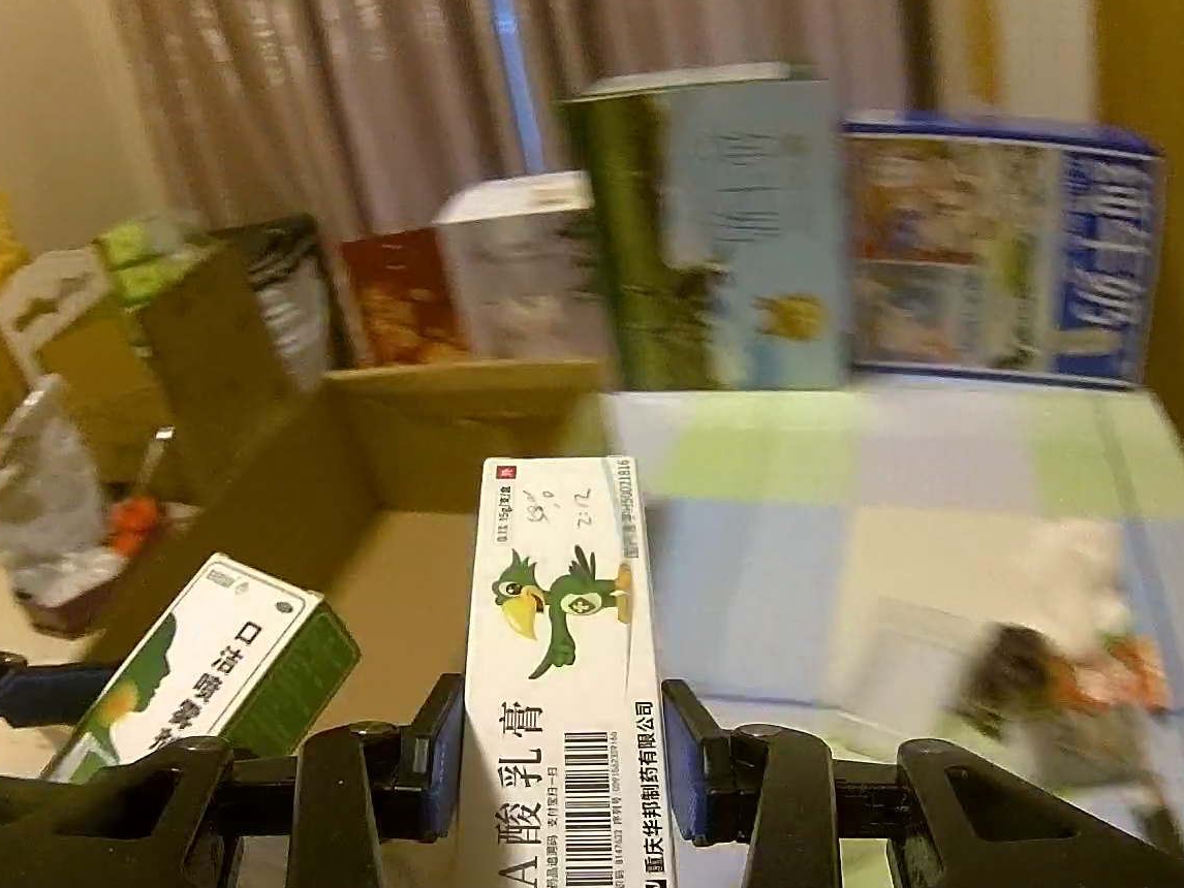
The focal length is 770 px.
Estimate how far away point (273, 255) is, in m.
1.510
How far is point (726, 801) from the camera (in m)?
0.096
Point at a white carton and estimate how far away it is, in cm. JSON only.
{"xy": [561, 754], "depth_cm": 12.7}
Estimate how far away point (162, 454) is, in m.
1.201
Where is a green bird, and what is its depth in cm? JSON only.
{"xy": [578, 591], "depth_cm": 15.0}
